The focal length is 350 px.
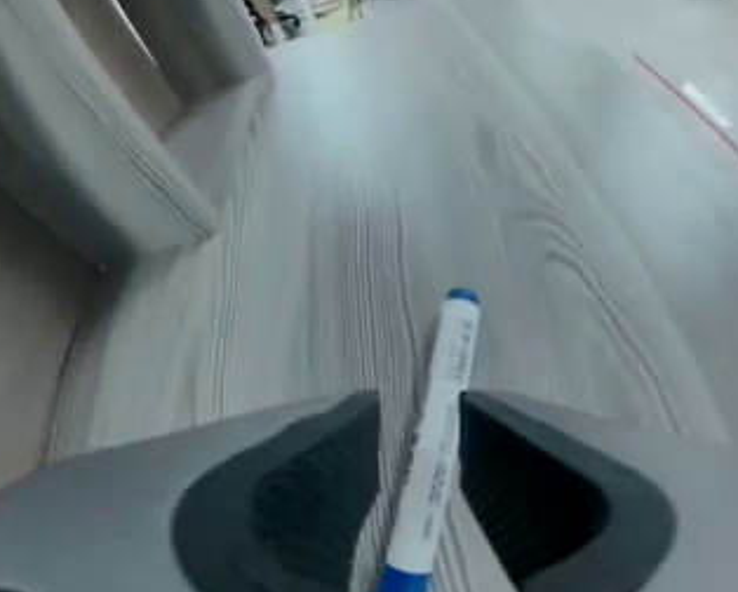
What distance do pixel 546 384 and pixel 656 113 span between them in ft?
0.581

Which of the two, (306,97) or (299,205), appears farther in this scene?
(306,97)

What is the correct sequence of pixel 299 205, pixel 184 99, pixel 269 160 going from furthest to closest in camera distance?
pixel 184 99, pixel 269 160, pixel 299 205

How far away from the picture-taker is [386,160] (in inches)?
7.68

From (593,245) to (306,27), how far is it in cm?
252.4

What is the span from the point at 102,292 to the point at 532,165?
0.923 feet

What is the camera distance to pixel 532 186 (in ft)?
0.515

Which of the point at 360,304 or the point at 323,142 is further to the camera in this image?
the point at 323,142

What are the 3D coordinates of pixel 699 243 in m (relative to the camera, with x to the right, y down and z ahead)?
(0.143, -0.017, 0.115)

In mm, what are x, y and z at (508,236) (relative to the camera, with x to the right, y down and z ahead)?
(63, -26, 149)

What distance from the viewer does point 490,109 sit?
0.630ft

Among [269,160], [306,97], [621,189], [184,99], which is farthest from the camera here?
[184,99]

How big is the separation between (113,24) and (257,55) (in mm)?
158

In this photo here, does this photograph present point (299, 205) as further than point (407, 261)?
Yes

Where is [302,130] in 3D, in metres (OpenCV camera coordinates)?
(-0.051, -0.119, 0.238)

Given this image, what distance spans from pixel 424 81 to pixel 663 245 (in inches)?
7.73

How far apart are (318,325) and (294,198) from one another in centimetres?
8.6

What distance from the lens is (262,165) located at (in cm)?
23.0

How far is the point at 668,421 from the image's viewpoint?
9.5 cm

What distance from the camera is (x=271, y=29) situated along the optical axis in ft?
6.968

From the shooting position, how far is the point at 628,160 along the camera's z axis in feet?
0.475

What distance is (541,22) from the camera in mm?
226

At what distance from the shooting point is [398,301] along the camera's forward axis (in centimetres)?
15.1
